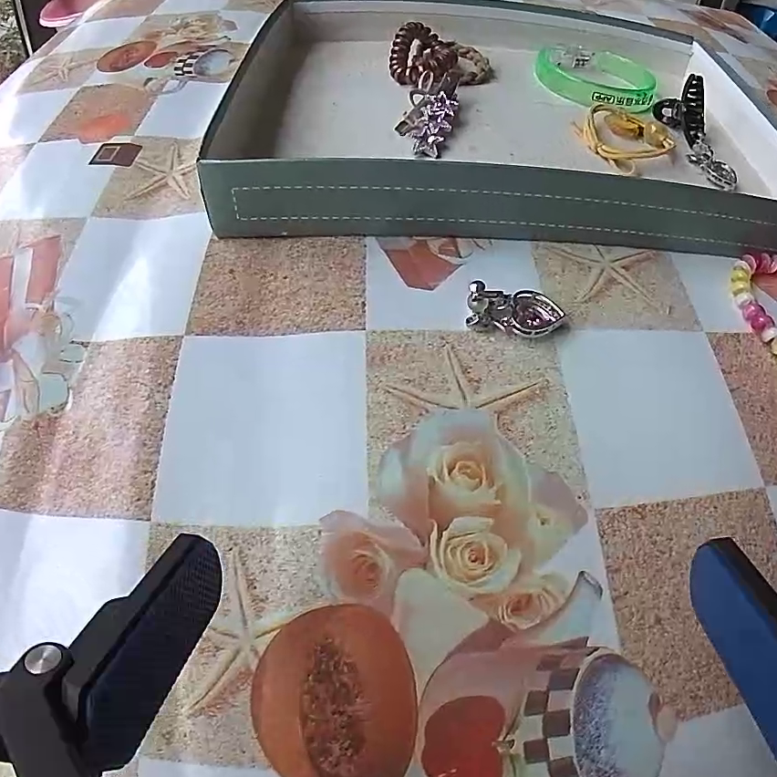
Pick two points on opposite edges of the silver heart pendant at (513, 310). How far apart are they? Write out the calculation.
Actual span ≈ 3.4 cm
Opposite edges: (467, 303), (567, 320)
Span in pixels = √((567 − 467)² + (320 − 303)²) = 101 px
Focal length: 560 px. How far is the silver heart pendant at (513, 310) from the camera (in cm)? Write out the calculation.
Depth = focal length × actual span / span in pixels = 560 × 3.4 / 101 = 18.9 cm
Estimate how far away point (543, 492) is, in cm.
15.8
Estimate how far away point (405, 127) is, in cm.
24.7
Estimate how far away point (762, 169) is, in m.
0.278
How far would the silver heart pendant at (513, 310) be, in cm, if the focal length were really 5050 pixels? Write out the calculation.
Depth = focal length × actual span / span in pixels = 5050 × 3.4 / 101 = 170.0 cm
